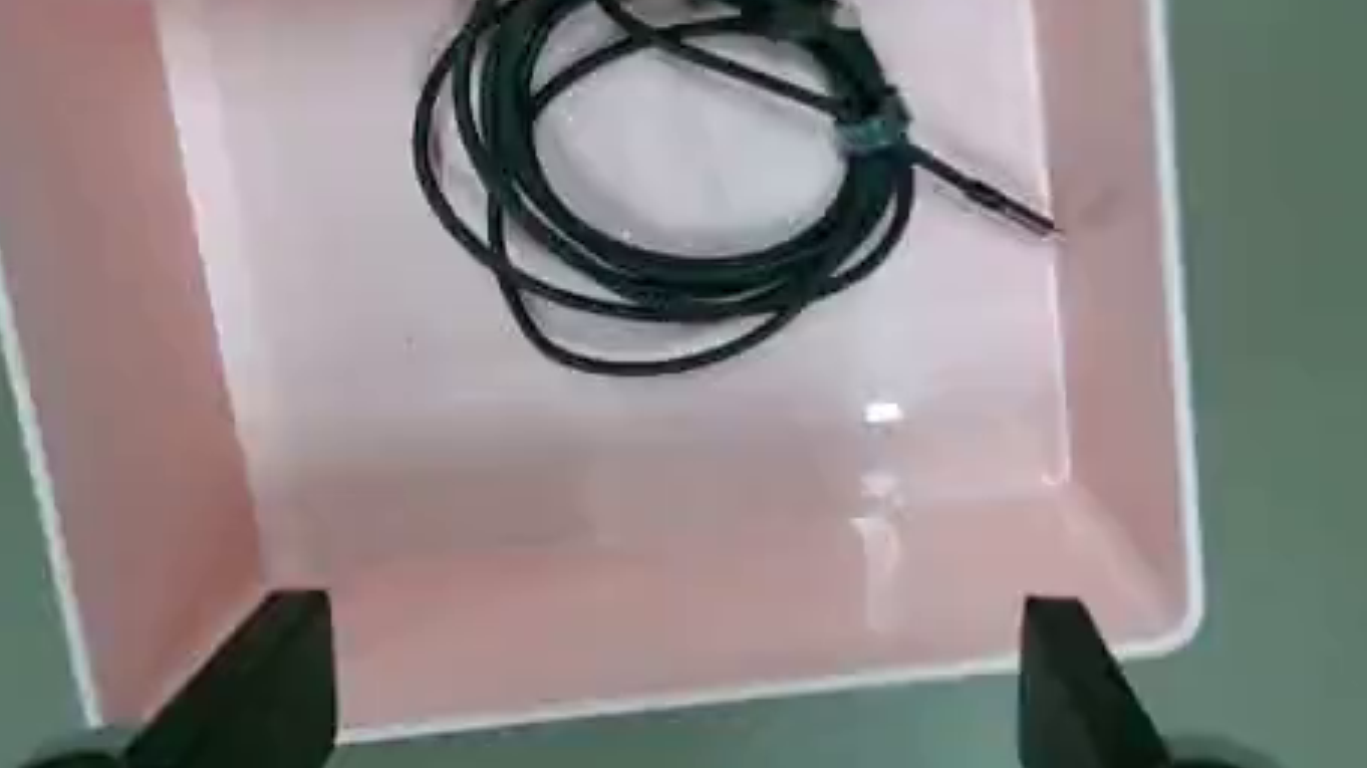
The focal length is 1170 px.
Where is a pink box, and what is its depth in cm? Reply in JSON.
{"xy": [275, 384], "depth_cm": 42.1}
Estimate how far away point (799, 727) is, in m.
0.44
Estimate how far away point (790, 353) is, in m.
0.42
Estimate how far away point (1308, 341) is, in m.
0.42
